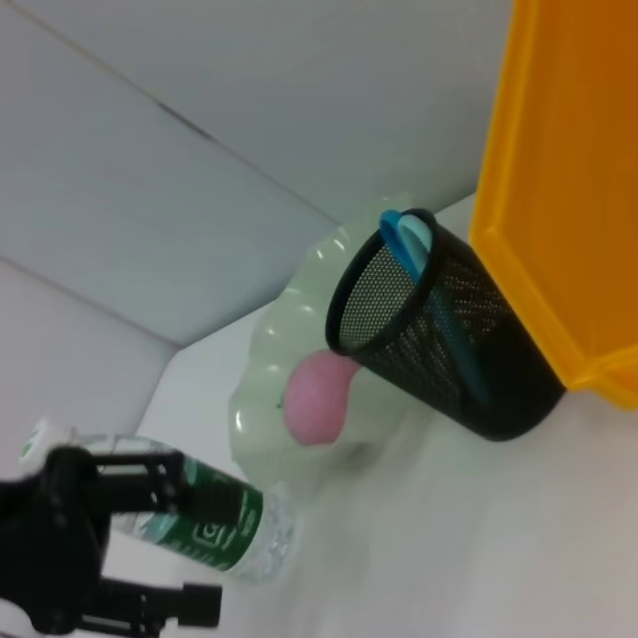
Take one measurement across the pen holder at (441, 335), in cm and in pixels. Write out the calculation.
True span ≈ 12.7 cm
Edges: (354, 258), (541, 418)
Span in pixels = √((541 - 354)² + (418 - 258)²) = 246 px
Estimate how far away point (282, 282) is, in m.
0.80
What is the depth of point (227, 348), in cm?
85.6
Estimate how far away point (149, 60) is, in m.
0.58
